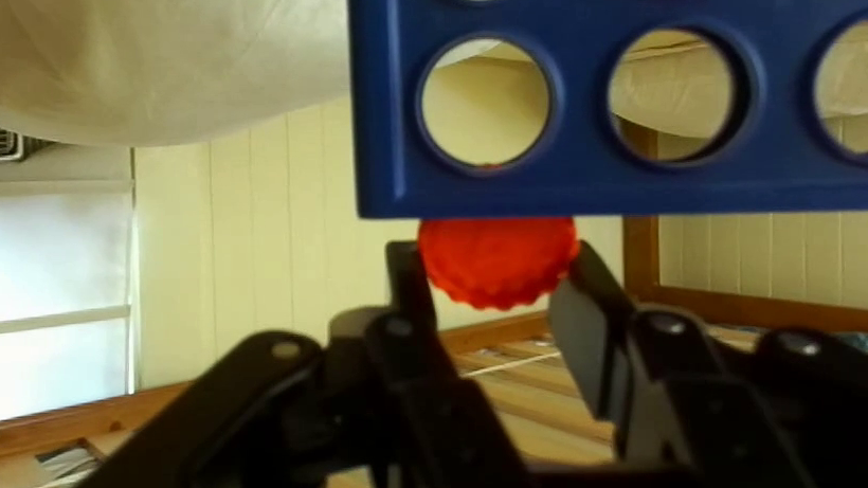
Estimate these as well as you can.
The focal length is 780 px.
width of the red-orange scalloped disc (cm)? Roughly is fine. Return JSON.
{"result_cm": 2}

How far does the board at [578, 6] sit from the red-orange scalloped disc at [498, 264] (cm)? Roughly is fine. Return JSON.
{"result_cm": 5}

From the camera, how far is the board (cm)? Roughly is fine. Return JSON.
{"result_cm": 14}

